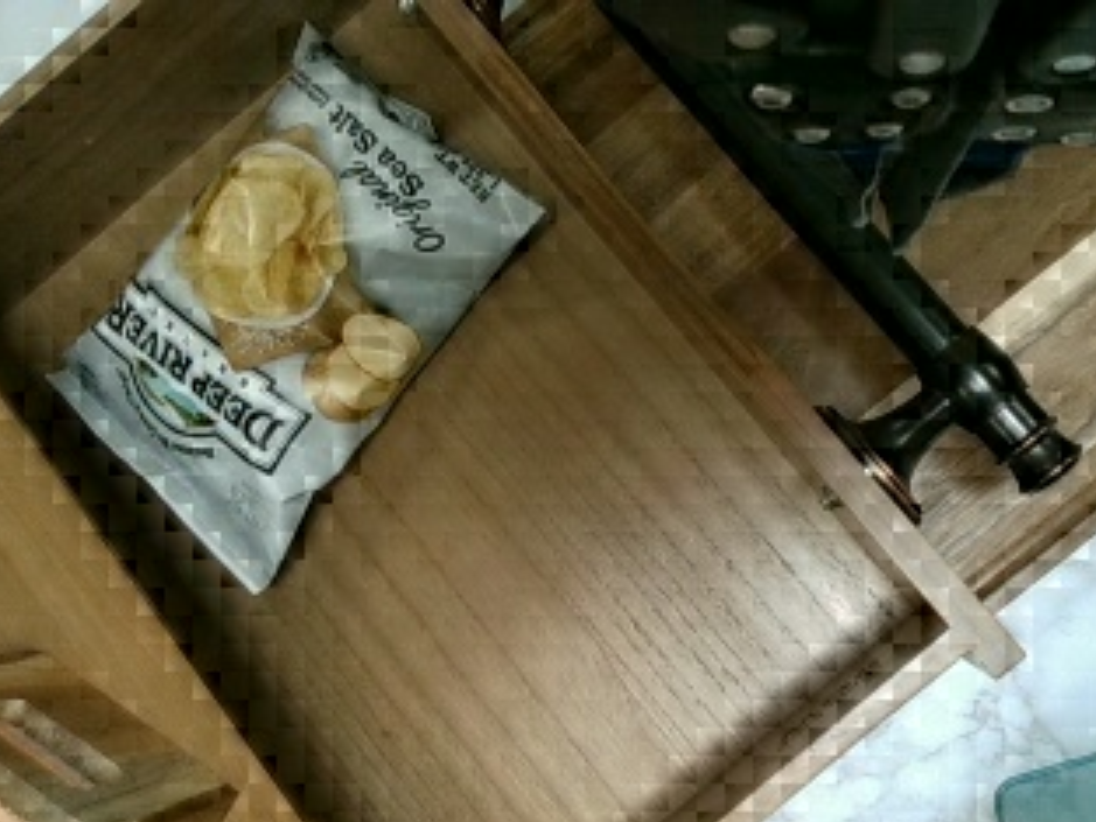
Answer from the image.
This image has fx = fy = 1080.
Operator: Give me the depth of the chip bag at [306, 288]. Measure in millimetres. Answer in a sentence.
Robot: The depth of the chip bag at [306, 288] is 400 mm.
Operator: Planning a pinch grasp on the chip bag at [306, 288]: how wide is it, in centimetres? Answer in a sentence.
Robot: A grasp on the chip bag at [306, 288] requires a jaw opening of about 10.5 cm.
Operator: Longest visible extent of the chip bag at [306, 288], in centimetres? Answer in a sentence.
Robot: The true length of the chip bag at [306, 288], not its pixel size, is 17.4 cm.
